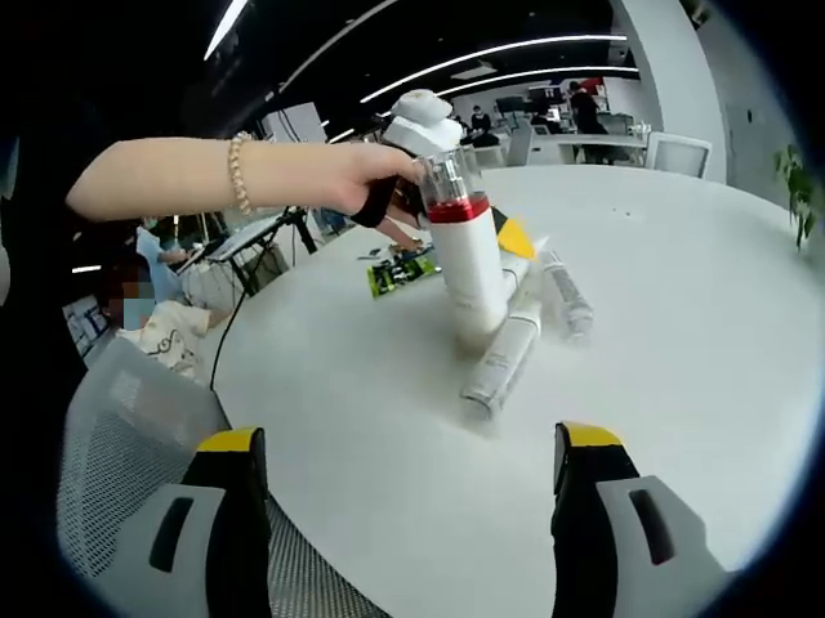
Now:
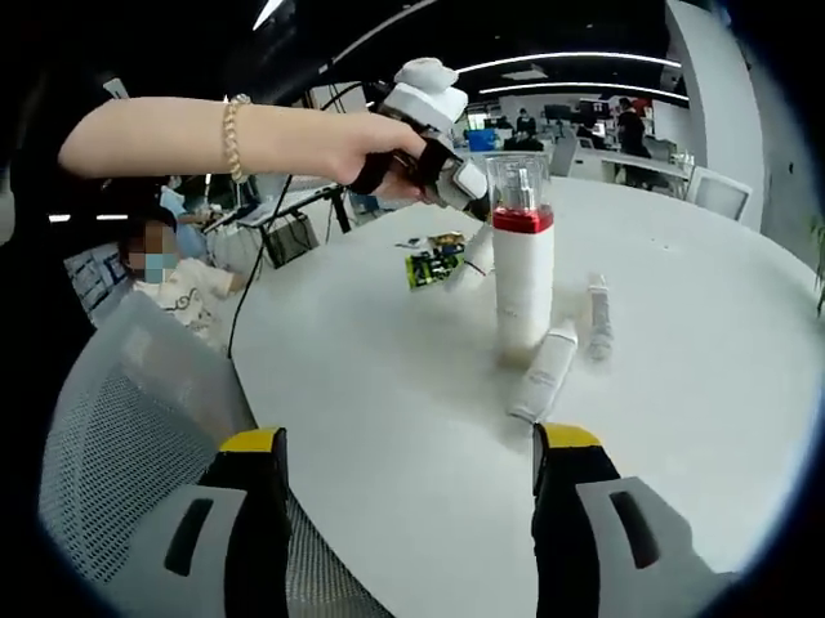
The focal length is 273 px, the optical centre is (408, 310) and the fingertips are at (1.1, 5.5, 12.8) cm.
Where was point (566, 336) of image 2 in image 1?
[526, 317]
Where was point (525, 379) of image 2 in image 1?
[481, 364]
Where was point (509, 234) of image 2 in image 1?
[446, 226]
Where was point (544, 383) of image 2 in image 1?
[499, 365]
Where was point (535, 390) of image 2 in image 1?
[490, 373]
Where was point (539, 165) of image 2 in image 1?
[466, 156]
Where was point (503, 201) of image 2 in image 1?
[435, 196]
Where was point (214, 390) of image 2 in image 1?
[201, 425]
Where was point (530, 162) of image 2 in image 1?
[454, 153]
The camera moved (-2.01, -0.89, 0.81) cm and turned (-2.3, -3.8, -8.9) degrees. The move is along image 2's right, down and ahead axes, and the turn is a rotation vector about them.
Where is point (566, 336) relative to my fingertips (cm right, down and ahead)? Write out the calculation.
Same point in image 1: (526, 317)
Lens distortion: too large to triangulate
Estimated depth: about 19.7 cm
Right of the camera: about 13.0 cm
Down from the camera: about 2.2 cm
From the fingertips = (right, down, depth) - fingertips = (13.0, 2.2, 19.7) - (1.1, 5.5, 12.8) = (11.9, -3.3, 6.9) cm
Is that point where the fingertips would close? no
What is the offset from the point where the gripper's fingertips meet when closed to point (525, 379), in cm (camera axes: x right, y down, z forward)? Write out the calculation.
Same point in image 1: (481, 364)
Lens distortion: too large to triangulate
Estimated depth: about 17.7 cm
Right of the camera: about 8.3 cm
Down from the camera: about 4.9 cm
From the fingertips = (right, down, depth) - fingertips = (8.3, 4.9, 17.7) - (1.1, 5.5, 12.8) = (7.2, -0.6, 4.9) cm
Is that point where the fingertips would close? no
